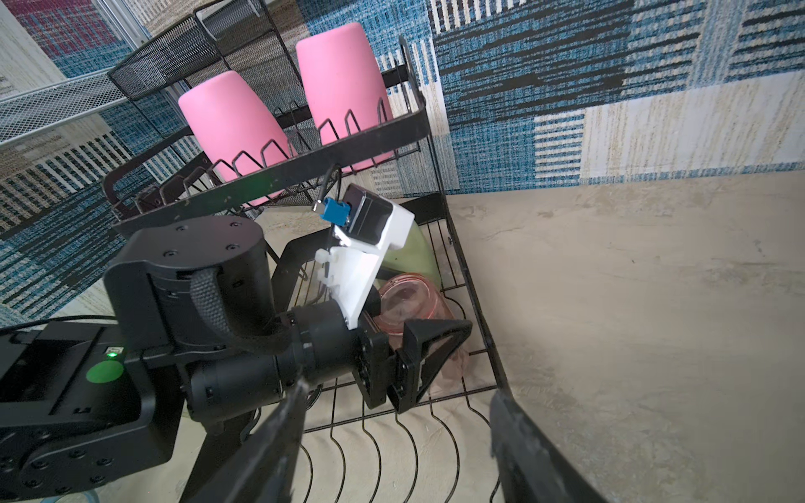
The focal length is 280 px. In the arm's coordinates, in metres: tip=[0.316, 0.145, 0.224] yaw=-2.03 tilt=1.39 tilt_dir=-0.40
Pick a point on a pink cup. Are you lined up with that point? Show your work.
Pink cup: pixel (342, 79)
Going straight down, the gripper lands: below the image
Gap right in the image ≈ -0.028 m
Gap up in the image ≈ 0.223 m
Image right, in the arm's axes = (cos(yaw), sin(yaw)) = (cos(-2.03), sin(-2.03)) = (-0.443, -0.896)
Image up, in the arm's axes = (-sin(yaw), cos(yaw)) = (0.896, -0.443)
Move = gap right · image right + gap up · image up = -0.028 · (-0.443, -0.896) + 0.223 · (0.896, -0.443) = (0.212, -0.074) m
New position = tip + move = (0.316, 0.145) + (0.212, -0.074) = (0.528, 0.071) m
Distance to move = √(0.212² + (-0.074)²) = 0.225 m
Lined up (within 0.02 m)? 0.225 ≥ 0.02, so no
